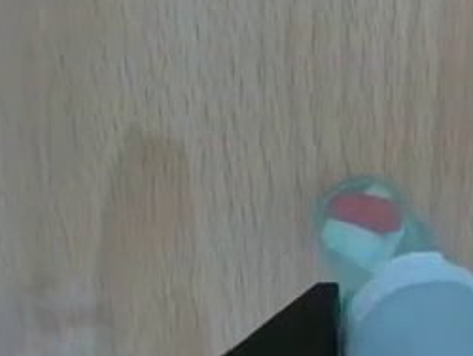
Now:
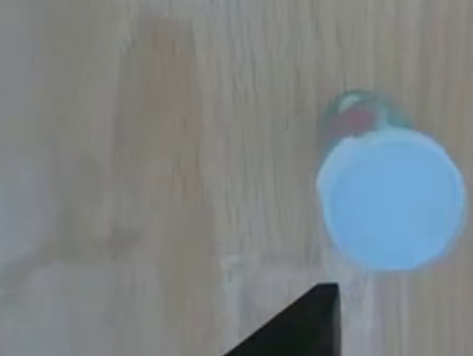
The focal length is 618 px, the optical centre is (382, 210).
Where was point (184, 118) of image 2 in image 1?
[177, 239]
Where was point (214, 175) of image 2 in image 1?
[210, 296]
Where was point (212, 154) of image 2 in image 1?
[208, 275]
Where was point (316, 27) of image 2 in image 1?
[319, 142]
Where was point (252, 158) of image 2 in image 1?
[251, 278]
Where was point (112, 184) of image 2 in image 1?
[100, 308]
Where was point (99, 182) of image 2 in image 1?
[86, 307]
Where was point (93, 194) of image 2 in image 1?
[80, 319]
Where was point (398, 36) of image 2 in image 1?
[407, 150]
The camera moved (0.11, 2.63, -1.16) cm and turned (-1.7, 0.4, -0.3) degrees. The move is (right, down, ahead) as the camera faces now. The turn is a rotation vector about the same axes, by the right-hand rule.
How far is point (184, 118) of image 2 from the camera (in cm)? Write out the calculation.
In image 1: (177, 239)
Lens distortion: small
Without the rotation = (177, 239) rotated by (1.7, -0.4, 0.3) degrees = (172, 220)
Shift in y = 220 - 118 = 102 px
Pixels from centre = 220 - 210 = 10 px
Depth = (focal length × move down - pixels from centre × move ahead) / shift = (618 × 2.63 - 10 × (-1.16)) / 102 = (1625.34 - (-11.6)) / 102 = 1636.94 / 102 = 16.0 cm
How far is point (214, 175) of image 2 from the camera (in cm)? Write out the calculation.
In image 1: (210, 296)
Lens distortion: small
Without the rotation = (210, 296) rotated by (1.7, -0.4, 0.3) degrees = (206, 277)
Shift in y = 277 - 175 = 102 px
Pixels from centre = 277 - 210 = 67 px
Depth = (focal length × move down - pixels from centre × move ahead) / shift = (618 × 2.63 - 67 × (-1.16)) / 102 = (1625.34 - (-77.72)) / 102 = 1703.06 / 102 = 16.7 cm
